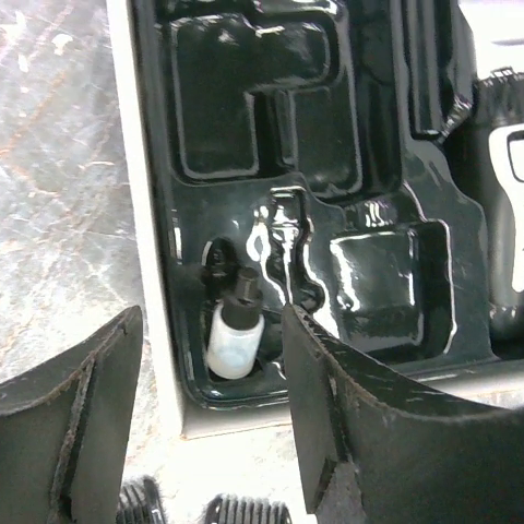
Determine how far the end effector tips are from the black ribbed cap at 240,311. 3.3cm
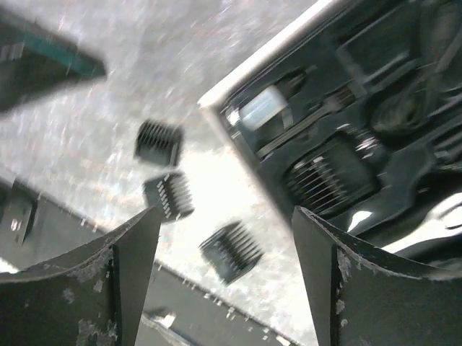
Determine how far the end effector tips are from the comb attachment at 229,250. 14.1cm
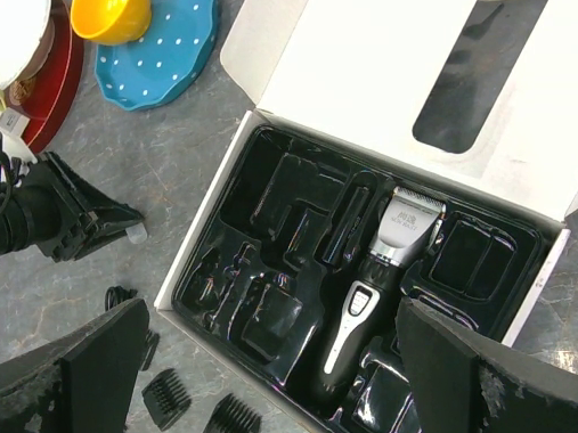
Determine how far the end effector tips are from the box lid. 28.9cm
